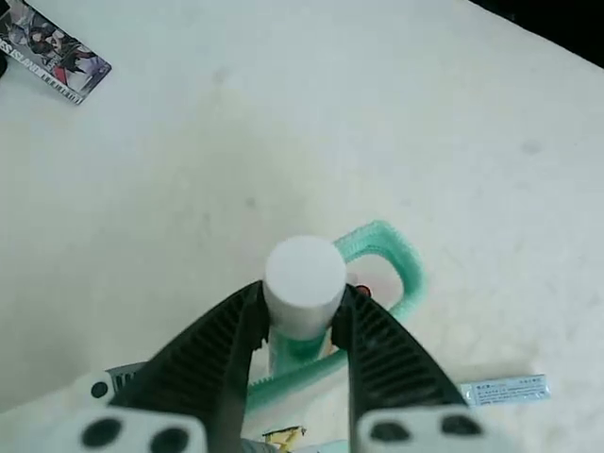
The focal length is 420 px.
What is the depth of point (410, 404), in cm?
8.2
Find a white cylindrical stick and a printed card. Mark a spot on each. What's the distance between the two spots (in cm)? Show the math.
White cylindrical stick: pixel (304, 272), depth ≈ 11.8 cm
Printed card: pixel (57, 57), depth ≈ 39.8 cm
Gap in the image plane ≈ 29.2 cm
Depth gap = 39.8 - 11.8 = 28.0 cm
Distance = √(gap in the image plane² + depth gap²) = √(29.2² + 28.0²) = 40.5 cm
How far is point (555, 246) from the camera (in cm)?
33.9
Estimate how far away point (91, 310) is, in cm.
34.7
